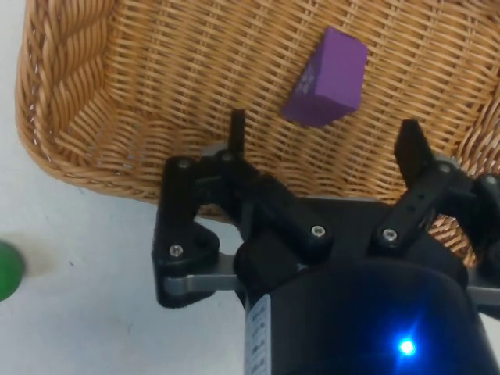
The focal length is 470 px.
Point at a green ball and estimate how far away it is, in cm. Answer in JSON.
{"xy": [7, 270], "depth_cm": 33.8}
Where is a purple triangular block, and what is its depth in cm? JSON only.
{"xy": [326, 79], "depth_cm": 25.8}
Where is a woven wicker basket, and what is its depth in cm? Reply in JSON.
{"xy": [93, 117], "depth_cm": 27.5}
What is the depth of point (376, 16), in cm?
27.9
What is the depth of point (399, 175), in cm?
33.4
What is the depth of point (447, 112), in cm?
30.7
